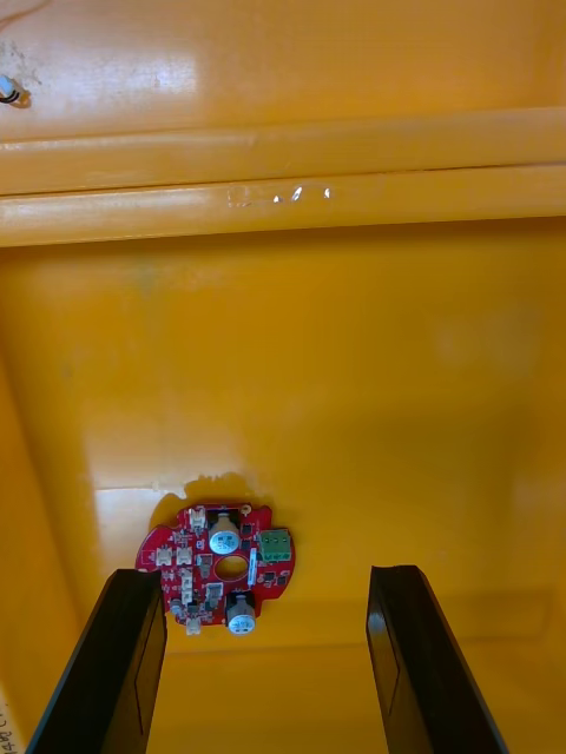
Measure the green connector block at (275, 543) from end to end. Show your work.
Physical size ≈ 1.8 cm
Edge pixels: (275, 530), (275, 562)
Apparent size = 562 - 530 = 32 px
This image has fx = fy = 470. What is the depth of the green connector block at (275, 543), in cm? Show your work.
Distance = focal length * physical size / apparent size = 470 * 1.8 / 32 = 26.4 cm
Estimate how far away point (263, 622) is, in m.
0.29
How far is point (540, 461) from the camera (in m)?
0.25
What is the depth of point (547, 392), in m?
0.23
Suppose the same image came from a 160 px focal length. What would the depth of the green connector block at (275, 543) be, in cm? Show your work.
Distance = focal length * physical size / apparent size = 160 * 1.8 / 32 = 9.0 cm
